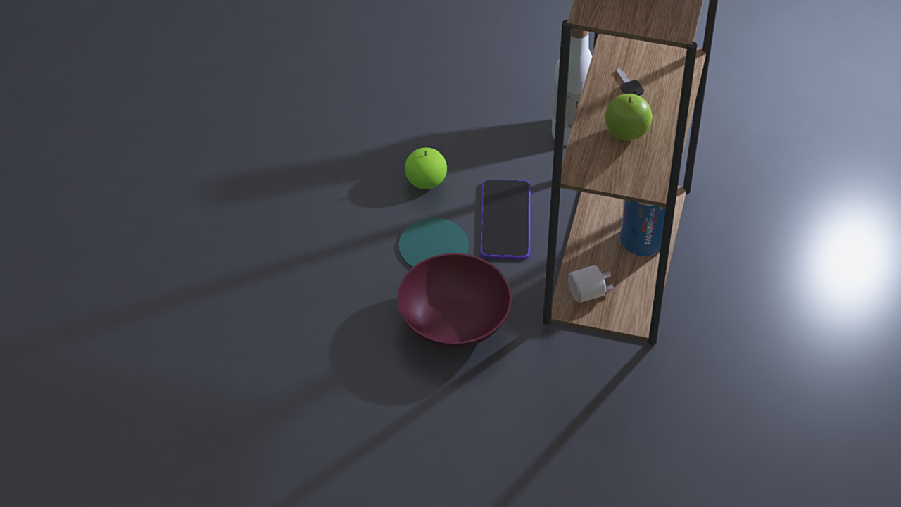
Input: From this vantage point, how far off is the bowl located at [454, 300] in cm? Roughly is fine. Don't use digits.
Output: Two hundred eighty-nine centimetres
Input: Distance of the key located at [630, 85] from the lens in cm? Roughly is fine. Don't use digits.
Output: Two hundred seventy-five centimetres
Input: Can you estimate how far the key located at [630, 85] is from the phone located at [505, 220] in cm? Roughly is fine. Don't use digits.
Output: Thirty-three centimetres
